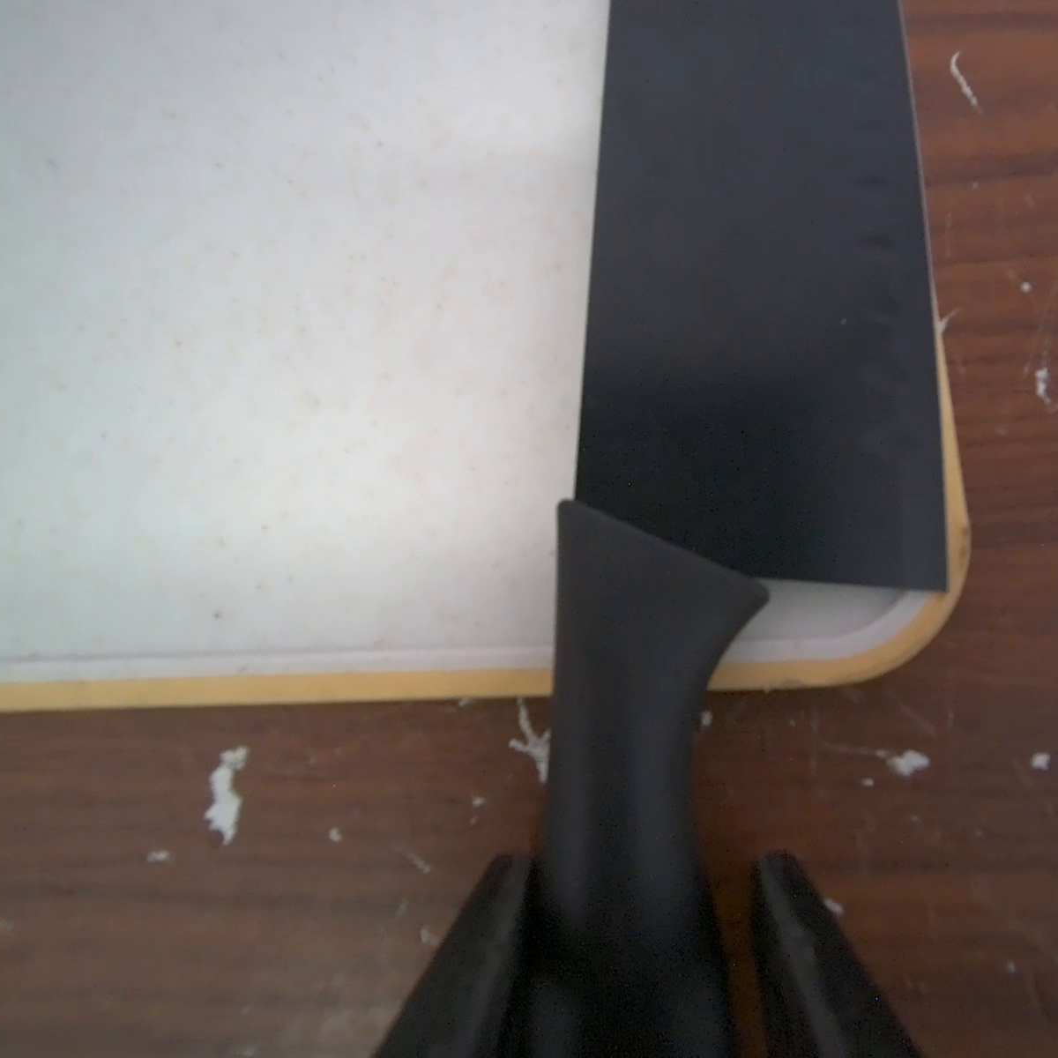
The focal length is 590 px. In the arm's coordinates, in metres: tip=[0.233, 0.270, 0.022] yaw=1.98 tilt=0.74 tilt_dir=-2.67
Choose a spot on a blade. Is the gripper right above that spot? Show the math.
Blade: pixel (761, 376)
Spot straight below the gripper: (622, 867)
Error right in the image ≈ 0.026 m
Error up in the image ≈ 0.080 m
Image right, in the arm's axes = (cos(yaw), sin(yaw)) = (cos(1.98), sin(1.98)) = (-0.398, 0.917)
Image up, in the arm's axes = (-sin(yaw), cos(yaw)) = (-0.917, -0.398)
Move = error right × image right + error up × image up = 0.026 × (-0.398, 0.917) + 0.080 × (-0.917, -0.398) = (-0.084, -0.008) m
New position = tip + move = (0.233, 0.270) + (-0.084, -0.008) = (0.149, 0.262) m
Distance to move = √((-0.084)² + (-0.008)²) = 0.084 m
Lined up (within 0.02 m)? 0.084 ≥ 0.02, so no
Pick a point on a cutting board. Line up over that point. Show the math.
Cutting board: pixel (173, 258)
Spot straight below the gripper: (622, 867)
Error right in the image ≈ -0.097 m
Error up in the image ≈ 0.108 m
Image right, in the arm's axes = (cos(yaw), sin(yaw)) = (cos(1.98), sin(1.98)) = (-0.398, 0.917)
Image up, in the arm's axes = (-sin(yaw), cos(yaw)) = (-0.917, -0.398)
Move = error right × image right + error up × image up = -0.097 × (-0.398, 0.917) + 0.108 × (-0.917, -0.398) = (-0.060, -0.132) m
New position = tip + move = (0.233, 0.270) + (-0.060, -0.132) = (0.173, 0.138) m
Distance to move = √((-0.060)² + (-0.132)²) = 0.145 m
Lined up before the move (within 0.02 m)? 0.145 ≥ 0.02, so no
